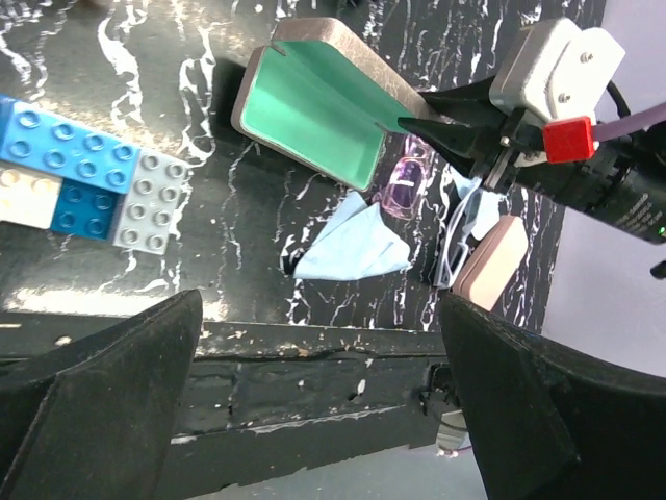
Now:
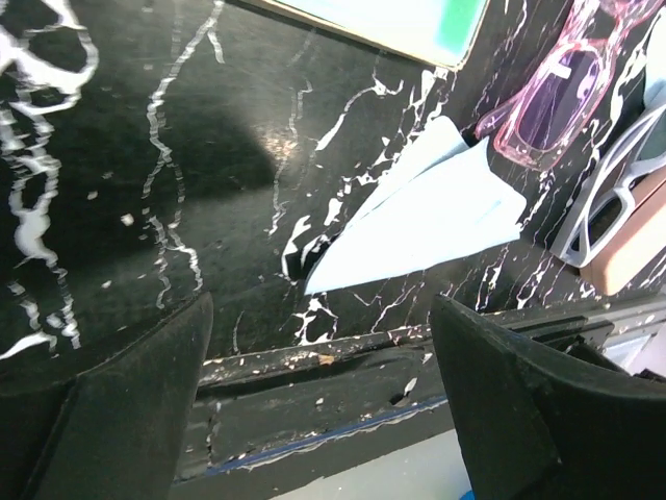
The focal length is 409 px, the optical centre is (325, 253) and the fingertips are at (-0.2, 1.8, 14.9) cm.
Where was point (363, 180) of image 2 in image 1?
[319, 219]
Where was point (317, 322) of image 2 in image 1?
[299, 308]
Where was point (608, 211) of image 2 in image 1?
[458, 255]
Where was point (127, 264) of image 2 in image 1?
[209, 245]
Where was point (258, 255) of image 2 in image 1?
[269, 254]
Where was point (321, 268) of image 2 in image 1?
[299, 268]
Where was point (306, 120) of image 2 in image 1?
[292, 184]
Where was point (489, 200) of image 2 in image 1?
[386, 240]
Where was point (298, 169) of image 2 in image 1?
[288, 208]
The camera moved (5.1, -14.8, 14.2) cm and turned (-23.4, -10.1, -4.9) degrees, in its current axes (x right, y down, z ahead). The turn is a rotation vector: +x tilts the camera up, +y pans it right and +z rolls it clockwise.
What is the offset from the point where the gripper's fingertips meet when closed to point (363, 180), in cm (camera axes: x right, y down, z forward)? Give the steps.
In image 1: (319, 219)
Lens distortion: small
With the camera's turn undone = (319, 219) rotated by (23.4, 10.1, 4.9) degrees = (408, 35)
Parallax in y = 35 - 180 = -145 px
Pixels from centre = 35 - 253 = -218 px
Depth = (focal length * move down - pixels from centre * move ahead) / parallax = (409 * (-14.8) - (-218) * 14.2) / (-145) = (-6053.2 - (-3095.6)) / (-145) = -2957.6 / (-145) = 20.4 cm
Right of the camera = (x - centre x) * depth / focal length = (363 - 325) * 20.4 / 409 = 1.9 cm
Down from the camera = (y - centre y) * depth / focal length = (180 - 253) * 20.4 / 409 = -3.6 cm
From the fingertips = (right, down, depth) - fingertips = (1.9, -3.6, 20.4) - (-0.2, 1.8, 14.9) = (2.1, -5.4, 5.5) cm
Between the fingers? no
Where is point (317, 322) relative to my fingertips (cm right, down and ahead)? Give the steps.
In image 1: (299, 308)
Lens distortion: small
With the camera's turn undone = (299, 308) rotated by (23.4, 10.1, 4.9) degrees = (375, 138)
Parallax in y = 138 - 322 = -184 px
Pixels from centre = 138 - 253 = -115 px
Depth = (focal length * move down - pixels from centre * move ahead) / parallax = (409 * (-14.8) - (-115) * 14.2) / (-184) = (-6053.2 - (-1633)) / (-184) = -4420.2 / (-184) = 24.0 cm
Right of the camera = (x - centre x) * depth / focal length = (317 - 325) * 24.0 / 409 = -0.5 cm
Down from the camera = (y - centre y) * depth / focal length = (322 - 253) * 24.0 / 409 = 4.0 cm
From the fingertips = (right, down, depth) - fingertips = (-0.5, 4.0, 24.0) - (-0.2, 1.8, 14.9) = (-0.3, 2.2, 9.1) cm
Between the fingers? no
